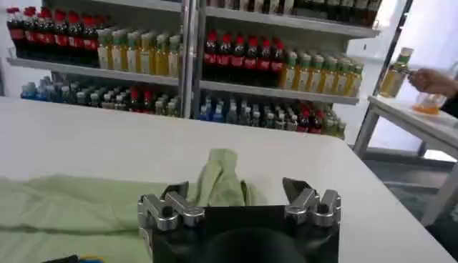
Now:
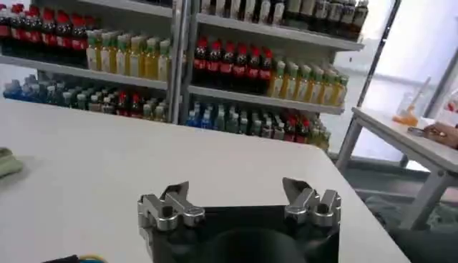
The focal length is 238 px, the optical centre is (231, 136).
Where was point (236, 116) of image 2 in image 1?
[248, 109]
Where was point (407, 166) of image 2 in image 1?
[426, 156]
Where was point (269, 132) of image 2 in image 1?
[282, 125]
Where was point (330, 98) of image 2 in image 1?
[344, 88]
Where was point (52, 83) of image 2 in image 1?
[66, 83]
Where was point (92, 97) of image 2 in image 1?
[105, 96]
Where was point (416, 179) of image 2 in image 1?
[438, 169]
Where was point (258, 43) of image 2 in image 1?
[269, 34]
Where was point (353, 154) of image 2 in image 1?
[369, 145]
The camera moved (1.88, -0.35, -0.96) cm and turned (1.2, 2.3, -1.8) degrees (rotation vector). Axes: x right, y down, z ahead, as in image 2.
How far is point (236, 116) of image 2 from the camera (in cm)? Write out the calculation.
In image 1: (248, 109)
Lens distortion: small
Without the rotation = (248, 109) rotated by (-1.2, -2.3, 1.8) degrees = (239, 114)
Shift in x = 239 - 236 = 3 px, too small to triangulate
Depth: about 134.7 cm
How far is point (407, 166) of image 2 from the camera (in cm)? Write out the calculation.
In image 1: (426, 156)
Lens distortion: small
Without the rotation = (426, 156) rotated by (-1.2, -2.3, 1.8) degrees = (410, 166)
Shift in x = 410 - 407 = 3 px, too small to triangulate
Depth: about 231.6 cm
